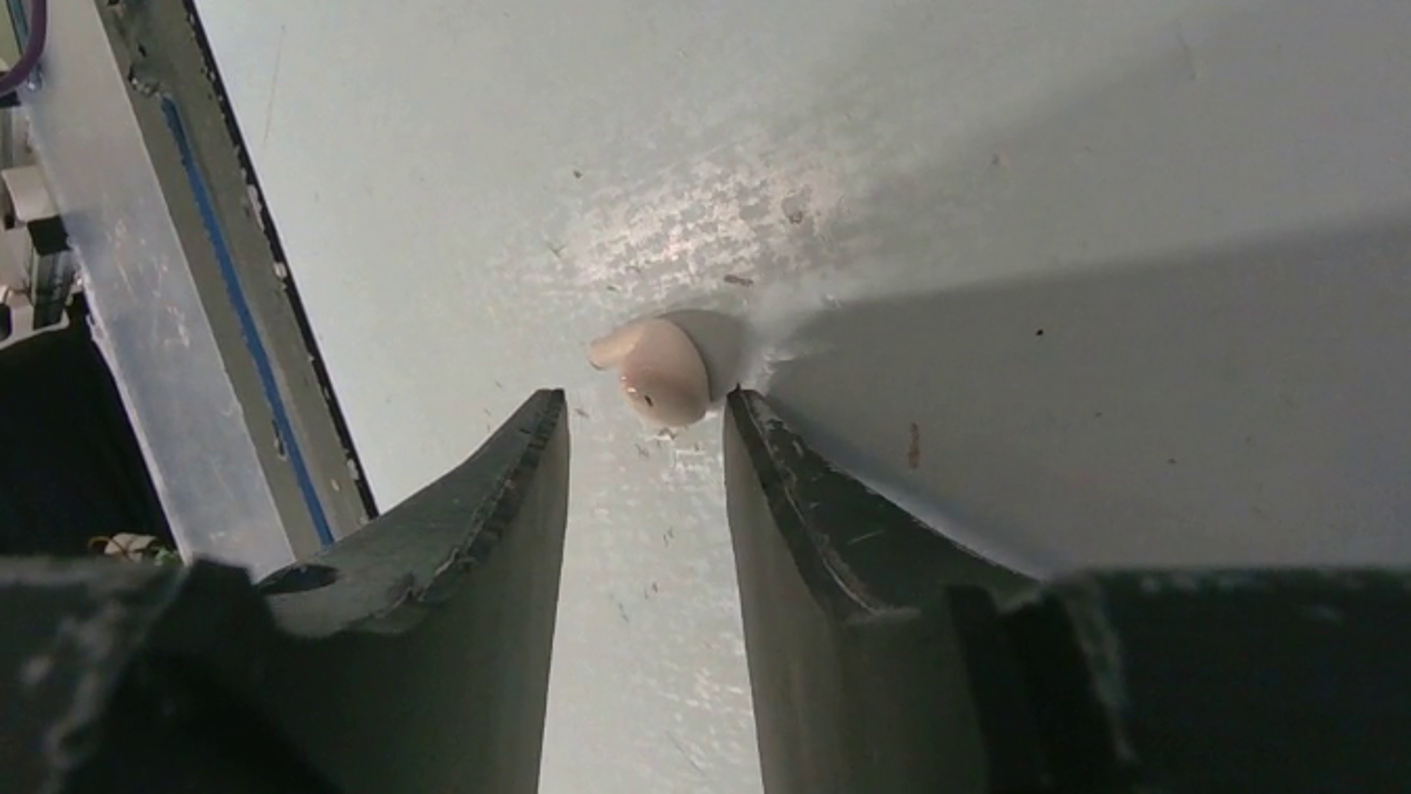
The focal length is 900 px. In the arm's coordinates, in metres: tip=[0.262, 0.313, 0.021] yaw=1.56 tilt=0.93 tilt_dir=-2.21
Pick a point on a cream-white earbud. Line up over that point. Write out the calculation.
Cream-white earbud: pixel (647, 350)
Going straight down, the gripper lands at: (683, 391)
Error right in the picture ≈ -0.009 m
Error up in the picture ≈ 0.004 m
Picture right, in the arm's axes = (cos(yaw), sin(yaw)) = (cos(1.56), sin(1.56)) = (0.011, 1.000)
Picture up, in the arm's axes = (-sin(yaw), cos(yaw)) = (-1.000, 0.011)
Move = error right × picture right + error up × picture up = -0.009 × (0.011, 1.000) + 0.004 × (-1.000, 0.011) = (-0.004, -0.009) m
New position = tip + move = (0.262, 0.313) + (-0.004, -0.009) = (0.258, 0.304) m
Length of the move = √((-0.004)² + (-0.009)²) = 0.010 m
Lined up to begin with (within 0.02 m)? 0.010 < 0.02, so yes
